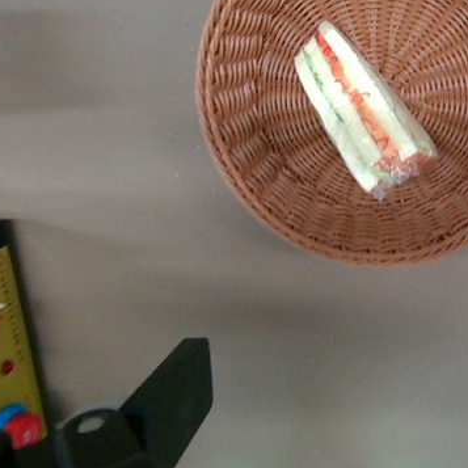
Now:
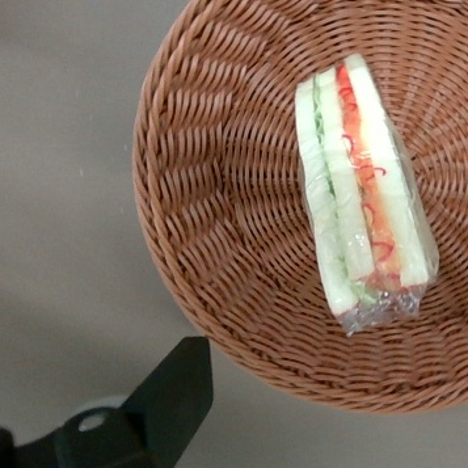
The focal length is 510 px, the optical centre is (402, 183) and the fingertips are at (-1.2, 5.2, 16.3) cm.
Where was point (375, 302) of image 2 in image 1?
[390, 176]
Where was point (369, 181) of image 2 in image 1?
[360, 104]
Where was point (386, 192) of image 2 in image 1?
[373, 106]
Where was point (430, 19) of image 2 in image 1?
out of view
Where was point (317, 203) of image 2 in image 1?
[334, 130]
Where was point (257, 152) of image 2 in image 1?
[286, 116]
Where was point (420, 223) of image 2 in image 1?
[402, 118]
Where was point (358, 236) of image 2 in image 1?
[363, 138]
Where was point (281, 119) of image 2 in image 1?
[293, 87]
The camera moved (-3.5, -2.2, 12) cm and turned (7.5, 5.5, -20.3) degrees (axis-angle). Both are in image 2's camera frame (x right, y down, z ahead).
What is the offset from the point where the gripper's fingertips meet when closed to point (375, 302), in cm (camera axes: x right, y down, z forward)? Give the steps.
In image 1: (390, 176)
Lens distortion: small
Without the rotation = (390, 176) rotated by (-7.5, -5.5, 20.3) degrees = (333, 229)
Disparity in y = 229 - 302 = -73 px
Pixels from centre = 229 - 183 = 46 px
Depth = (focal length × move down - pixels from centre × move ahead) / disparity = (510 × (-2.2) - 46 × 12) / (-73) = (-1122 - 552) / (-73) = -1674 / (-73) = 22.9 cm
Right of the camera = (x - centre x) × depth / focal length = (375 - 402) × 22.9 / 510 = -1.2 cm
Down from the camera = (y - centre y) × depth / focal length = (302 - 183) × 22.9 / 510 = 5.3 cm
Offset = (right, down, depth) - fingertips = (-1.2, 5.3, 22.9) - (-1.2, 5.2, 16.3) = (0.0, 0.1, 6.6) cm
Would closing now pinch that exact spot? no
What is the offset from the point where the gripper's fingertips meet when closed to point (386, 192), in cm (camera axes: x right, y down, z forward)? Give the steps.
In image 1: (373, 106)
Lens distortion: small
Without the rotation = (373, 106) rotated by (-7.5, -5.5, 20.3) degrees = (342, 158)
Disparity in x = 342 - 386 = -44 px
Pixels from centre = 342 - 402 = -60 px
Depth = (focal length × move right - pixels from centre × move ahead) / disparity = (510 × (-3.5) - (-60) × 12) / (-44) = (-1785 - (-720)) / (-44) = -1065 / (-44) = 24.2 cm
Right of the camera = (x - centre x) × depth / focal length = (386 - 402) × 24.2 / 510 = -0.8 cm
Down from the camera = (y - centre y) × depth / focal length = (192 - 183) × 24.2 / 510 = 0.4 cm
Offset = (right, down, depth) - fingertips = (-0.8, 0.4, 24.2) - (-1.2, 5.2, 16.3) = (0.4, -4.8, 7.9) cm
Would closing now pinch that exact spot? no
